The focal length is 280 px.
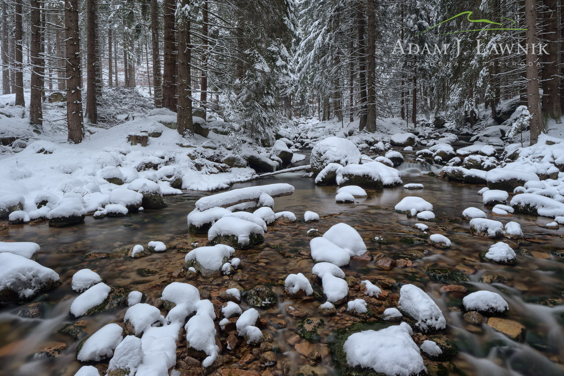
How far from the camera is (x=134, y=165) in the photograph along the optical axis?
9.32 meters

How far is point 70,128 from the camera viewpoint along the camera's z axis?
31.9ft

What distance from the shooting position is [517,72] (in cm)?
1280

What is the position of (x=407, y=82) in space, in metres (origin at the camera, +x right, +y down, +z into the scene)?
(9.95, -8.35, 22.22)

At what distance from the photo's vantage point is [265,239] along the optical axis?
17.6 feet

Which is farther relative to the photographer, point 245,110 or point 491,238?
point 245,110

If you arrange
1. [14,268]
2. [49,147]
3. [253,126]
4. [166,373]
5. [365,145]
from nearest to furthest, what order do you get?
1. [166,373]
2. [14,268]
3. [49,147]
4. [253,126]
5. [365,145]

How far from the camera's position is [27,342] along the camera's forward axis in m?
2.81

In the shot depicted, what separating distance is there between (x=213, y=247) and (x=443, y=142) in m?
18.4

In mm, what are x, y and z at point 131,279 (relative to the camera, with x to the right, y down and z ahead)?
(-2101, 1270, 3908)

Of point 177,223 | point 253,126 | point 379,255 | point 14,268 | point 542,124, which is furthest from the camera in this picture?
point 253,126

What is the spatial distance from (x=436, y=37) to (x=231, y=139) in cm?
2005

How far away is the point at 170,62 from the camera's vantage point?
40.4 feet

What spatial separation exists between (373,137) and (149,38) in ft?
58.2

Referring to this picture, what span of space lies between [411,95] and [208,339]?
2610cm

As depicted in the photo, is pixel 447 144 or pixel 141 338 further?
pixel 447 144

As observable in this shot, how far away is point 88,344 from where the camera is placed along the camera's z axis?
8.29 feet

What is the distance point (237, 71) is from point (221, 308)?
44.3 ft

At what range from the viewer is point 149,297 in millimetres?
3467

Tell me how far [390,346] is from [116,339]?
244 cm

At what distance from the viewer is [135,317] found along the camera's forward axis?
2820 millimetres

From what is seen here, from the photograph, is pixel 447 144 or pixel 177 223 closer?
pixel 177 223

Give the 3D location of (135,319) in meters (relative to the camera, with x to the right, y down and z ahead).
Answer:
(-1.46, 1.31, 2.80)
